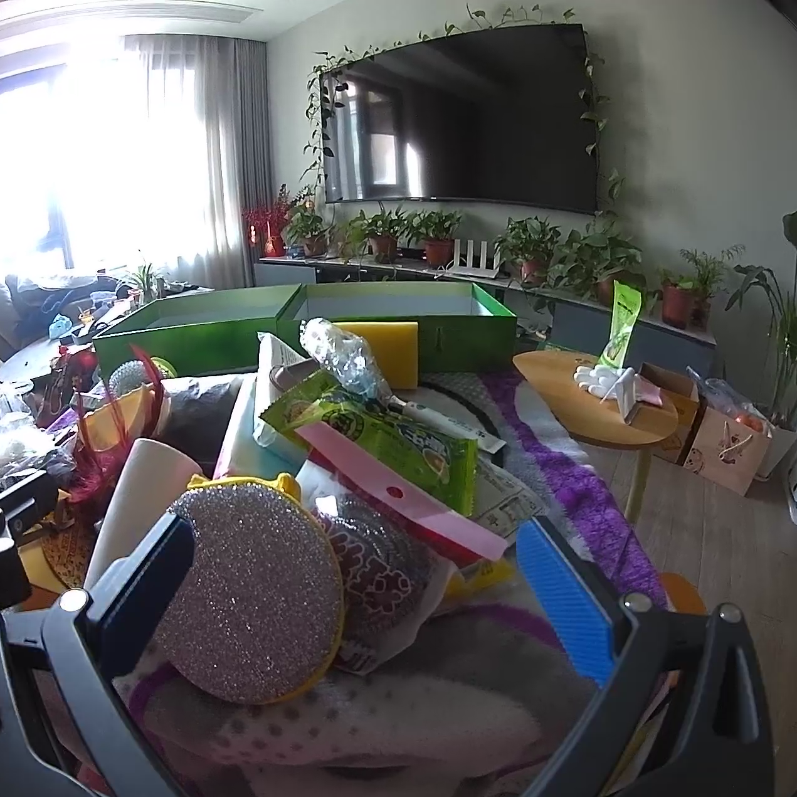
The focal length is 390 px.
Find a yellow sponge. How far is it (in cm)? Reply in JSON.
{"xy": [392, 340], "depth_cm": 38.1}
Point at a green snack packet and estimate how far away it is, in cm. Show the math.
Position in the image: (437, 463)
Opposite edges: (283, 394), (474, 483)
Size in the image = sqrt((474 - 283)^2 + (483 - 394)^2) = 211 px
True size: about 12.2 cm
Depth = focal length * true size / size in the image = 390 * 12.2 / 211 = 22.5 cm
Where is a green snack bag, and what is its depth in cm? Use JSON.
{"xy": [625, 298], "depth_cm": 63.5}
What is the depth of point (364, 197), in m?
2.039
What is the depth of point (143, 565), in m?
0.077
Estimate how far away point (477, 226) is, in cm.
165.4
